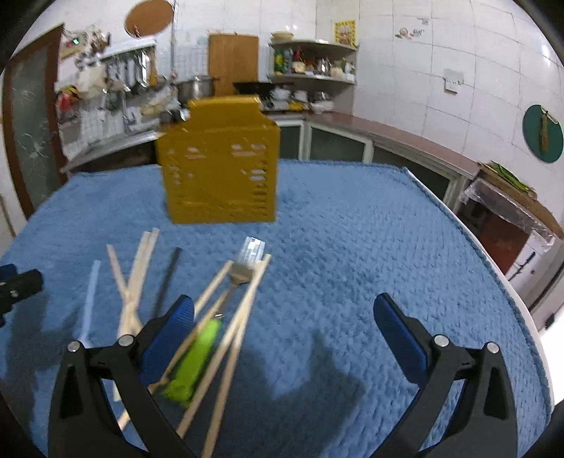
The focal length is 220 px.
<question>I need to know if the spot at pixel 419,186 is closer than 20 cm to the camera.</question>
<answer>no</answer>
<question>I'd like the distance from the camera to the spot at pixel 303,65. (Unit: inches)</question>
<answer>54.7 in, roughly.</answer>
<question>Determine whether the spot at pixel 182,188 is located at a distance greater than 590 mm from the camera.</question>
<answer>no</answer>
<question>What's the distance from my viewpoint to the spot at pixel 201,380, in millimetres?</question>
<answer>Around 131 mm.</answer>
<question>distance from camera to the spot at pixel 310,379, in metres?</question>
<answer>Estimated at 0.140 m.</answer>
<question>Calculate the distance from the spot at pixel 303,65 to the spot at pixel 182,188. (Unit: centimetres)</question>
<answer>Close to 174.7 cm.</answer>
